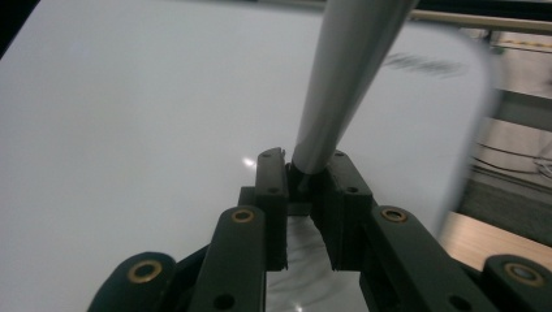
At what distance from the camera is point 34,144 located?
211 mm

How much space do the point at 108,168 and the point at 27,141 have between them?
96 mm

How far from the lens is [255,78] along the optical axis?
161 millimetres

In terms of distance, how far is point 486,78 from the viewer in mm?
112

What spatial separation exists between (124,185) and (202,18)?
121 millimetres

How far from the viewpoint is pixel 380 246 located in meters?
0.064

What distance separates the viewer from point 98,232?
0.162 meters

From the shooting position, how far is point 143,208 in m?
0.155

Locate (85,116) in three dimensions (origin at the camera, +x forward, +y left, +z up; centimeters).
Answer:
(20.2, 13.7, 2.8)

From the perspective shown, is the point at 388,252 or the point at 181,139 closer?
the point at 388,252

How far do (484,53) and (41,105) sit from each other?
296 mm

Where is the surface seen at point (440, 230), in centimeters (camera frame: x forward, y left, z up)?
(9.9, -5.8, -2.7)

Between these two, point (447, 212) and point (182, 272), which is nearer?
point (182, 272)

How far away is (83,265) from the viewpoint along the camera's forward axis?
15.6 centimetres

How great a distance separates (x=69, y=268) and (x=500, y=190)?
164.3 cm

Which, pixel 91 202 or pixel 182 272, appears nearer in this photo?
pixel 182 272

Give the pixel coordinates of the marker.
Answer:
(344, 78)

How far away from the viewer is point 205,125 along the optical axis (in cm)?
16.2
